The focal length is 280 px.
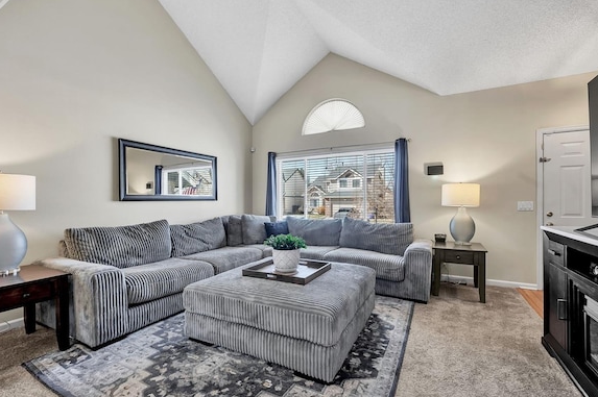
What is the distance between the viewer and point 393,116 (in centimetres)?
414

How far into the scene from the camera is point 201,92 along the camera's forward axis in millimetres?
4256

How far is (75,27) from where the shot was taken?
2820 millimetres

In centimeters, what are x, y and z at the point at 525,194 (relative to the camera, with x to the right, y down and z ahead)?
(277, -5, 346)

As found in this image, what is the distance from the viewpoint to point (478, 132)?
3.68m

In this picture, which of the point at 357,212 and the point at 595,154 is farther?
the point at 357,212

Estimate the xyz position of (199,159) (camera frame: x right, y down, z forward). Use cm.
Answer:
(-148, -57, 419)

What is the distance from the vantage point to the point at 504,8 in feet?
8.34

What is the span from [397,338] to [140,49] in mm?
4147

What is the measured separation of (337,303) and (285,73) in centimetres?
390

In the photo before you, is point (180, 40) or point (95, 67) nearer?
point (95, 67)

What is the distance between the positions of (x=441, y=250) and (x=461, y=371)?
1.62 meters

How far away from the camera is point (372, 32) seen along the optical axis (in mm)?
3287

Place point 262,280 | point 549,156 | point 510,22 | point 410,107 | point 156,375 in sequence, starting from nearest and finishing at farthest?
point 156,375 < point 262,280 < point 510,22 < point 549,156 < point 410,107

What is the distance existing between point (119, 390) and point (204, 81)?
13.0 ft

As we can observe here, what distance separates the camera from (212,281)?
7.17ft

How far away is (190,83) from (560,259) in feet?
14.7

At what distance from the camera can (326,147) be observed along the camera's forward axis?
4641 mm

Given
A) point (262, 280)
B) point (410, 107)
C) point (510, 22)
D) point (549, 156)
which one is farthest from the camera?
point (410, 107)

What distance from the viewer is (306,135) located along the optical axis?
4.80 meters

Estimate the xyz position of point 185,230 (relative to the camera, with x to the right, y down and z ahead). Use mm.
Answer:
(-1448, 415, 3538)

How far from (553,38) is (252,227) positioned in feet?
13.1
